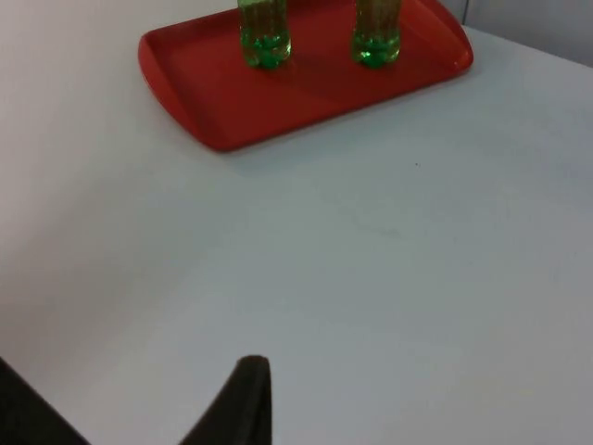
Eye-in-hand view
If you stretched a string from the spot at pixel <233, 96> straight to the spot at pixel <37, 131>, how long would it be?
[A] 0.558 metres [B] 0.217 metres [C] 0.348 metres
[B]
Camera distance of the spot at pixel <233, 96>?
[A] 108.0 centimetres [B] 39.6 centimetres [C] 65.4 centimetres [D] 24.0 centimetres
[C]
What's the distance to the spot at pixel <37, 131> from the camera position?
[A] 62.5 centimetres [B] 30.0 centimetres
[A]
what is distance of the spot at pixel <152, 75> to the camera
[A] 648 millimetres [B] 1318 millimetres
[A]
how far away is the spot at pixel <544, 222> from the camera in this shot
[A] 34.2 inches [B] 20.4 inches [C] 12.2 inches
[B]
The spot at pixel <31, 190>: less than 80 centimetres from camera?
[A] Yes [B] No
[A]
